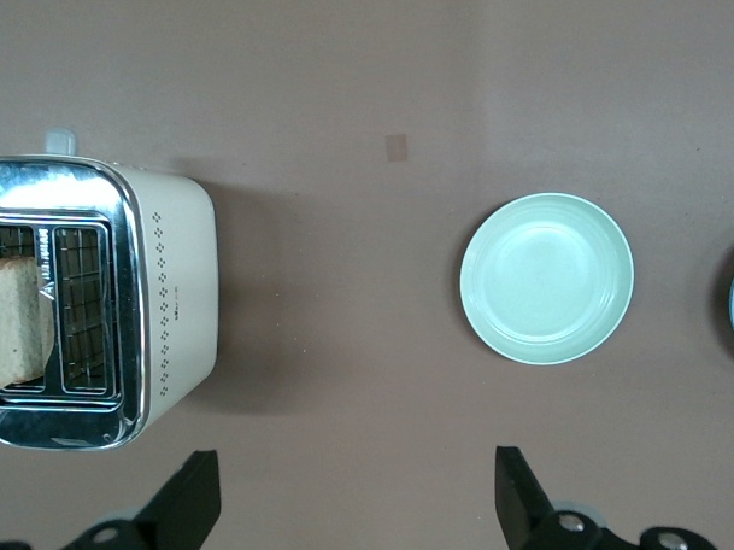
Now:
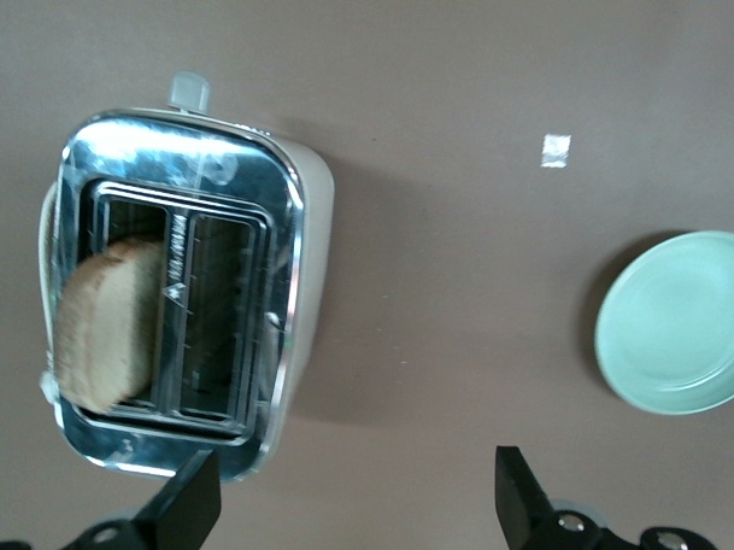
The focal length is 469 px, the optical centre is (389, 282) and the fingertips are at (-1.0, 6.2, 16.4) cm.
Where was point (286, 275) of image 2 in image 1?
[128, 263]
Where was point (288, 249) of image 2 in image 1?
[125, 242]
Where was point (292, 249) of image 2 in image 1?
[129, 242]
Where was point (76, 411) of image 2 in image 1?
out of view
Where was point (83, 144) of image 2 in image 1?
out of view
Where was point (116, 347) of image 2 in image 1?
[6, 338]
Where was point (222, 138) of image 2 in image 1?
[64, 166]
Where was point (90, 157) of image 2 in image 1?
out of view
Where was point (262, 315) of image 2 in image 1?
[116, 299]
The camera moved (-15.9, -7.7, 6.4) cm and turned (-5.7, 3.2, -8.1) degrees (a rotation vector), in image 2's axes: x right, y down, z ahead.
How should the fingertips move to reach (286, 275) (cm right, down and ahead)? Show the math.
Match in image 1: (128, 263)
Lens distortion: small
With the camera's turn undone = (128, 263) rotated by (5.7, -3.2, 8.1) degrees = (98, 174)
Parallax in x = 98 - 286 = -188 px
Pixels from centre = 98 - 389 = -291 px
Depth = (focal length · move right - pixels from centre · move ahead) / parallax = (469 · (-15.9) - (-291) · 6.4) / (-188) = (-7457.1 - (-1862.4)) / (-188) = -5594.7 / (-188) = 29.8 cm
Right of the camera = (x - centre x) · depth / focal length = (286 - 389) · 29.8 / 469 = -6.5 cm
Down from the camera = (y - centre y) · depth / focal length = (275 - 282) · 29.8 / 469 = -0.4 cm
Offset = (right, down, depth) - fingertips = (-6.5, -0.4, 29.8) - (-1.0, 6.2, 16.4) = (-5.5, -6.6, 13.4) cm
Between the fingers? no
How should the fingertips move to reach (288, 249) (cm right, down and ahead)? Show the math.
Match in image 1: (125, 242)
Lens distortion: small
With the camera's turn undone = (125, 242) rotated by (5.7, -3.2, 8.1) degrees = (96, 151)
Parallax in x = 96 - 288 = -192 px
Pixels from centre = 96 - 389 = -293 px
Depth = (focal length · move right - pixels from centre · move ahead) / parallax = (469 · (-15.9) - (-293) · 6.4) / (-192) = (-7457.1 - (-1875.2)) / (-192) = -5581.9 / (-192) = 29.1 cm
Right of the camera = (x - centre x) · depth / focal length = (288 - 389) · 29.1 / 469 = -6.3 cm
Down from the camera = (y - centre y) · depth / focal length = (249 - 282) · 29.1 / 469 = -2.0 cm
Offset = (right, down, depth) - fingertips = (-6.3, -2.0, 29.1) - (-1.0, 6.2, 16.4) = (-5.3, -8.2, 12.7) cm
Between the fingers? no
